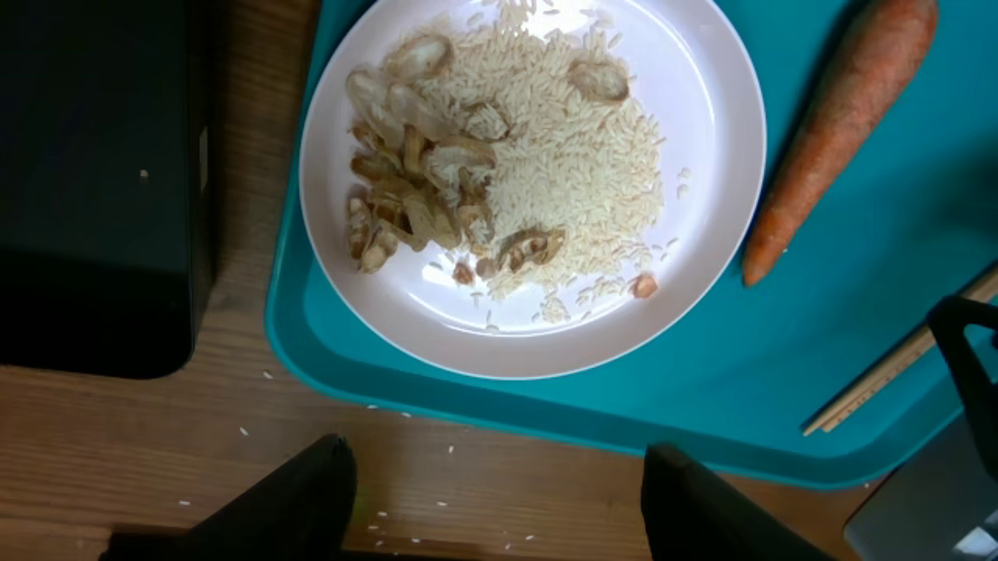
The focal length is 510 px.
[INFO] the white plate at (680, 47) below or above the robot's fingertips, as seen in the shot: above
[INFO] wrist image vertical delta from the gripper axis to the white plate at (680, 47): up 6.8 centimetres
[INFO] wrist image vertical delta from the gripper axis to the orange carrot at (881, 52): up 6.7 centimetres
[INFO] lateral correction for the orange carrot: right
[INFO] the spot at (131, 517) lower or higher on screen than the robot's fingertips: lower
